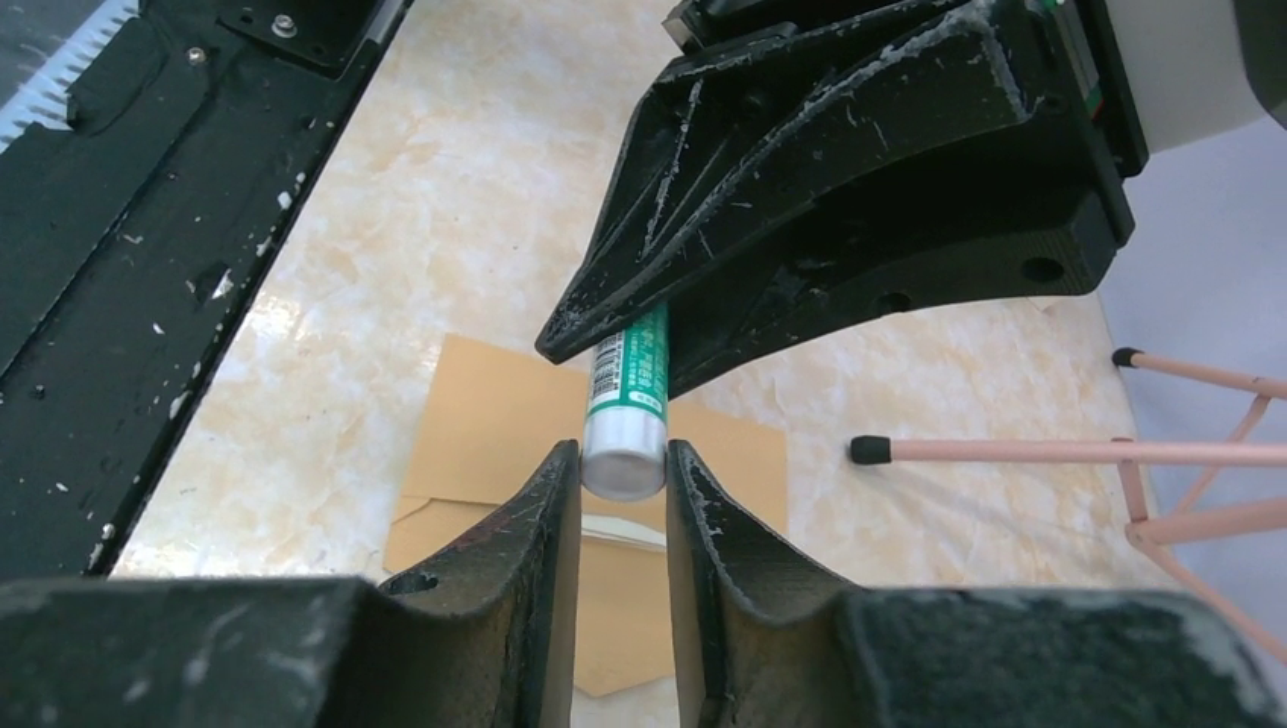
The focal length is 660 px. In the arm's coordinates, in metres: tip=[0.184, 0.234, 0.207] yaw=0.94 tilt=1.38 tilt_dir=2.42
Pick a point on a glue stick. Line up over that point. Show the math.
Glue stick: at (623, 458)
Going straight down, the gripper lands at: (626, 458)
Error right in the image ≈ -0.004 m
Error up in the image ≈ -0.004 m
Image right, in the arm's axes = (cos(yaw), sin(yaw)) = (cos(0.94), sin(0.94)) = (0.590, 0.808)
Image up, in the arm's axes = (-sin(yaw), cos(yaw)) = (-0.808, 0.590)
Move = error right * image right + error up * image up = -0.004 * (0.590, 0.808) + (-0.004) * (-0.808, 0.590) = (0.001, -0.006) m
Target = tip + move = (0.184, 0.234) + (0.001, -0.006) = (0.185, 0.228) m
Length of the move = sqrt(0.001^2 + (-0.006)^2) = 0.006 m
Lined up to begin with (within 0.02 m)? 0.006 < 0.02, so yes
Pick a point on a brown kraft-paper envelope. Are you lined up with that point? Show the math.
Brown kraft-paper envelope: at (507, 401)
Going straight down, the gripper lands at: (626, 458)
Error right in the image ≈ 0.017 m, after correcting for the viewing angle (in raw pixels, the point is left of the landing spot)
Error up in the image ≈ 0.102 m
Image right, in the arm's axes = (cos(yaw), sin(yaw)) = (cos(0.94), sin(0.94)) = (0.590, 0.808)
Image up, in the arm's axes = (-sin(yaw), cos(yaw)) = (-0.808, 0.590)
Move = error right * image right + error up * image up = 0.017 * (0.590, 0.808) + 0.102 * (-0.808, 0.590) = (-0.072, 0.074) m
Target = tip + move = (0.184, 0.234) + (-0.072, 0.074) = (0.112, 0.308) m
Length of the move = sqrt((-0.072)^2 + 0.074^2) = 0.103 m
Lined up (within 0.02 m)? 0.103 >= 0.02, so no
